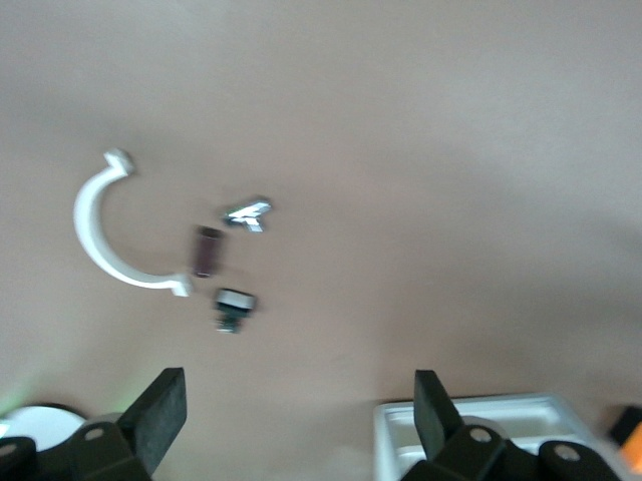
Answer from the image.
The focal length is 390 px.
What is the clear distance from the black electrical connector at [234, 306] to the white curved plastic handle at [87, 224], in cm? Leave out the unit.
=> 3
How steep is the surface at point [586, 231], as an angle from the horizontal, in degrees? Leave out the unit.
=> 0
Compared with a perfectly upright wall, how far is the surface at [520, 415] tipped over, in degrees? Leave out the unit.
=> 63
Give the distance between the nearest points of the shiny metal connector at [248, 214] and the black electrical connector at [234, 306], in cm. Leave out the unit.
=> 9
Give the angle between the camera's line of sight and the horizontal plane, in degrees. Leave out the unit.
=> 68
